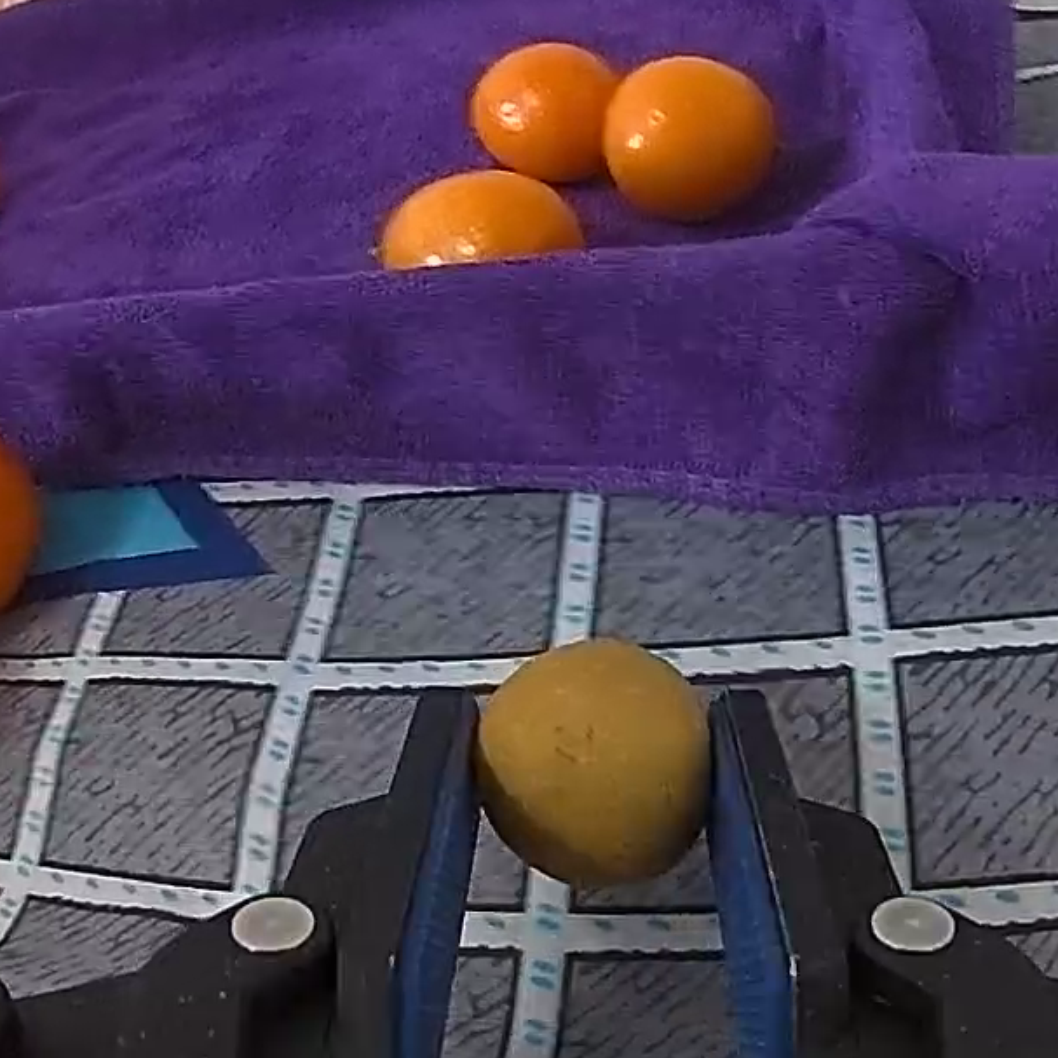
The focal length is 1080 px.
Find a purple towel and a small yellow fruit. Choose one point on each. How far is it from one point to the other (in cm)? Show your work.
Purple towel: pixel (922, 321), depth ≈ 14.7 cm
Small yellow fruit: pixel (593, 769), depth ≈ 10.5 cm
Offset in the image plane ≈ 6.9 cm
Depth offset = 14.7 - 10.5 = 4.2 cm
Straight-line distance = √(offset in the image plane² + depth offset²) = √(6.9² + 4.2²) = 8.1 cm
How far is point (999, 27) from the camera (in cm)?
20.5
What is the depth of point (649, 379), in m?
0.16
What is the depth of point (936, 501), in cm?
16.0
